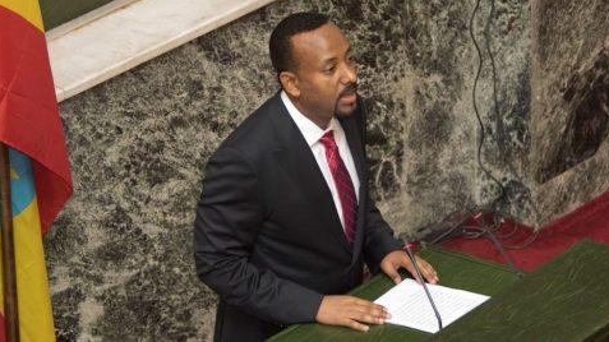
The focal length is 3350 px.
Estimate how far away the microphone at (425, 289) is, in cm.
857.8
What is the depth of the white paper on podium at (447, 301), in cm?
834.4
